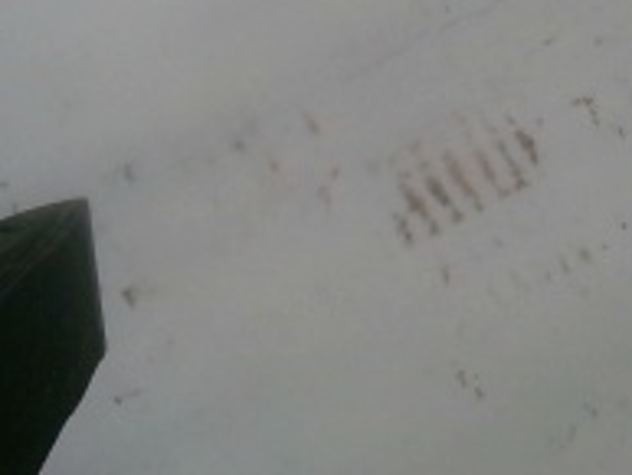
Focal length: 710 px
Quick one: depth of point x=597, y=132? Tell me briefly.

The z-distance from the camera to point x=597, y=132 is 0.315 metres.

Depth of point x=214, y=266 from the viewer? Answer in a sentence.

From where the picture was taken, point x=214, y=266 is about 0.301 metres away.

please estimate depth for point x=525, y=126
Answer in a sentence.

From where the picture was taken, point x=525, y=126 is about 0.312 metres away.

Along the viewing direction, how far away is point x=424, y=375? Tell me briefly.

The photo places point x=424, y=375 at a depth of 0.312 metres.

distance from camera to point x=433, y=460? Tell me briefly.

The photo places point x=433, y=460 at a depth of 0.314 metres.

i need the depth for point x=132, y=440
Tell me briefly.

Point x=132, y=440 sits 0.301 metres from the camera.

Can you tell if point x=299, y=230 is more than 0.2 metres away from the camera? Yes or no?

yes

How distant is point x=597, y=132 from point x=299, y=230? Answer in a sentence.

The direct distance between point x=299, y=230 and point x=597, y=132 works out to 0.142 metres.

